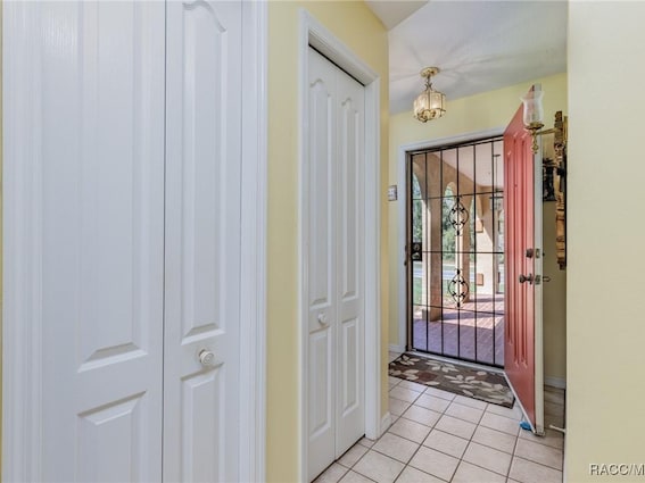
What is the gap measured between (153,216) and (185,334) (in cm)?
41

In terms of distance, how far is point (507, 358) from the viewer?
274 cm

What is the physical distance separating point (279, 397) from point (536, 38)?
2.80 meters

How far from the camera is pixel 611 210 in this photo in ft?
3.25

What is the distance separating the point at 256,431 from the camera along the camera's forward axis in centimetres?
120

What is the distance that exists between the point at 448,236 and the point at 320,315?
224 cm

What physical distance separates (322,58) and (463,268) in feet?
8.33

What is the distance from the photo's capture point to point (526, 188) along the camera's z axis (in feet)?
7.25

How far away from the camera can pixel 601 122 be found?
3.31ft

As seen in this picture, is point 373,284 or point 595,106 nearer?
point 595,106

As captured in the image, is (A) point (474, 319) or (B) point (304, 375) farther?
(A) point (474, 319)

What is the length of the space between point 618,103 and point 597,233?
1.27ft

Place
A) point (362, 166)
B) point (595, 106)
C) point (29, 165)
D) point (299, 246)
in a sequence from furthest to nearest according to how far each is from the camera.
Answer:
point (362, 166), point (299, 246), point (595, 106), point (29, 165)

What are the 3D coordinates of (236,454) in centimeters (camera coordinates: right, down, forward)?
(-33, 80, 119)

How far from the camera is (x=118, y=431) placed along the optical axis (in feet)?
2.87

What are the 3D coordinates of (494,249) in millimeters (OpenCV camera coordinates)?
(1663, 76, 3161)

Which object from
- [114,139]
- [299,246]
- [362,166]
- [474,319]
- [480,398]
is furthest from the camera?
[474,319]

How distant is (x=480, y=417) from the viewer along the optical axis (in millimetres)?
2236

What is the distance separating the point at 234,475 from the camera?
1183 millimetres

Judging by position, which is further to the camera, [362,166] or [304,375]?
[362,166]

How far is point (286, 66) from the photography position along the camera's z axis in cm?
132

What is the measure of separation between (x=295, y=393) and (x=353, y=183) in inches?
45.8

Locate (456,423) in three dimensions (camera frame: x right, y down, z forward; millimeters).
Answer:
(891, 1214, 2159)
